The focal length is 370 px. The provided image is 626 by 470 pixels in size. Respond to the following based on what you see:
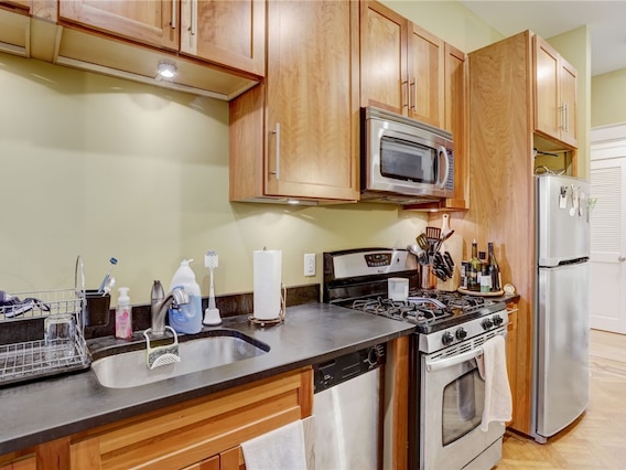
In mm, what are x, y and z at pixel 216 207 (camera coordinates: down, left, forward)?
(-121, 433, 1662)

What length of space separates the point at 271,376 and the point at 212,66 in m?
1.07

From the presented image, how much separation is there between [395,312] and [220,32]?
1388 millimetres

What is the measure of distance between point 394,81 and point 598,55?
3.29 m

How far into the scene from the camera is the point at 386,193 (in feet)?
6.25

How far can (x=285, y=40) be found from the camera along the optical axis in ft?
4.92

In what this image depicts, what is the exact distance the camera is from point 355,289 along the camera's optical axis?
2.10 m

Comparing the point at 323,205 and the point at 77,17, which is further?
the point at 323,205

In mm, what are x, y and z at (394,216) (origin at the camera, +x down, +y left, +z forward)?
(-120, -533, 2461)

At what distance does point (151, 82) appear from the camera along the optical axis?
1455mm

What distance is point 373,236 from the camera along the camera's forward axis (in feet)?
7.62

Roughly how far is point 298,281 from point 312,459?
879mm

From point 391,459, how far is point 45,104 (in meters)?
1.84

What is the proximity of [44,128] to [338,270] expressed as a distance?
1.43m

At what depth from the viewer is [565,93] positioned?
266 cm

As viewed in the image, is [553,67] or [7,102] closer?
[7,102]

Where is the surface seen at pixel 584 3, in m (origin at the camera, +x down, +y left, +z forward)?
(-1.76, -2.07, 2.87)

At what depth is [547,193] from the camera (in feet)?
7.22

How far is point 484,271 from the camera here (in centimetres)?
237

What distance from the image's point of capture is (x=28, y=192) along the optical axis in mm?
1229

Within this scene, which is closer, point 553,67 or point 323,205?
point 323,205

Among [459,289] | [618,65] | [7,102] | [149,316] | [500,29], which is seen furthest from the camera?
[618,65]

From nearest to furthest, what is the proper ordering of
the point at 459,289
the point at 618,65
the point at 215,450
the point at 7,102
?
1. the point at 215,450
2. the point at 7,102
3. the point at 459,289
4. the point at 618,65
